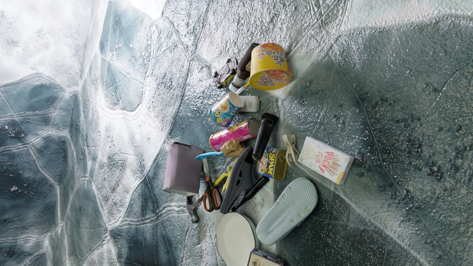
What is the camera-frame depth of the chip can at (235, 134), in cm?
124.4
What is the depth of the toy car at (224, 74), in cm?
132.0
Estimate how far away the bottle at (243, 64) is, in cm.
121.5
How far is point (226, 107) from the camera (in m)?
1.188
